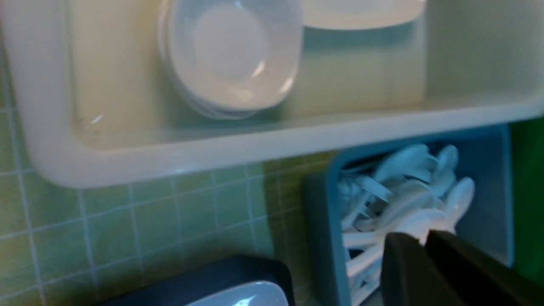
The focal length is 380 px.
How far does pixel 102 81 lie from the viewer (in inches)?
12.84

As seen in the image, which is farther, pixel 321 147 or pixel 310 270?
pixel 310 270

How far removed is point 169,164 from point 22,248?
0.153 m

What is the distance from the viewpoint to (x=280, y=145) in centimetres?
24.2

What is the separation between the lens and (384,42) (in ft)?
1.597

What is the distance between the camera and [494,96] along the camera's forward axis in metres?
0.448

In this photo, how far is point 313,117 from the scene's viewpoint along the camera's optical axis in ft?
1.396

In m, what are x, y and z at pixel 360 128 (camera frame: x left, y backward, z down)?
(-0.058, -0.275, -0.022)

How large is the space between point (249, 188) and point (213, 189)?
37mm

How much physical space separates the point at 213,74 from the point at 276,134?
143 millimetres

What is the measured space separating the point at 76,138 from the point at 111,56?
0.569 feet

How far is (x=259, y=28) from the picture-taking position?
0.371 m

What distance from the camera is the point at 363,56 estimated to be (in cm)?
46.9

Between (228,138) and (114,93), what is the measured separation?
0.524 feet

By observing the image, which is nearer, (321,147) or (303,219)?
(321,147)

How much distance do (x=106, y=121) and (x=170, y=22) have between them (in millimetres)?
98

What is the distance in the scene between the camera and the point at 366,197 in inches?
15.97

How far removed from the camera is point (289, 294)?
1.203 feet

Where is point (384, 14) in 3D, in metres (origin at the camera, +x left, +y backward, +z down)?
(-0.130, -0.480, -0.180)

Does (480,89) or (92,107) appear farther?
(480,89)

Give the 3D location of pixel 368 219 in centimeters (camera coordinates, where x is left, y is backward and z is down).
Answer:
(-9.4, -40.6, 6.3)
